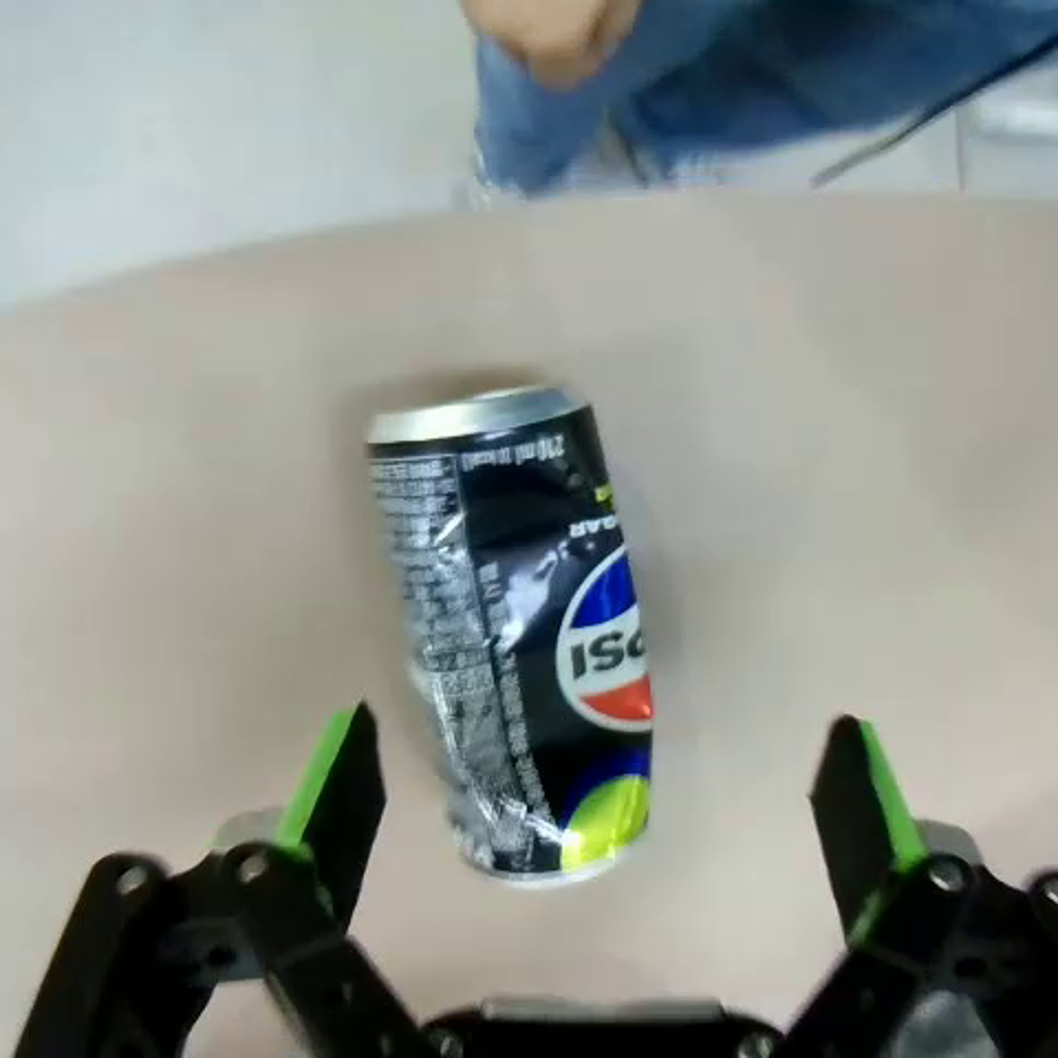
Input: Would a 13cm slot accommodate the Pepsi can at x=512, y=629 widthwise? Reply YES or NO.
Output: YES
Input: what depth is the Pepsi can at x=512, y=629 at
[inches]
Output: approx. 6.7in
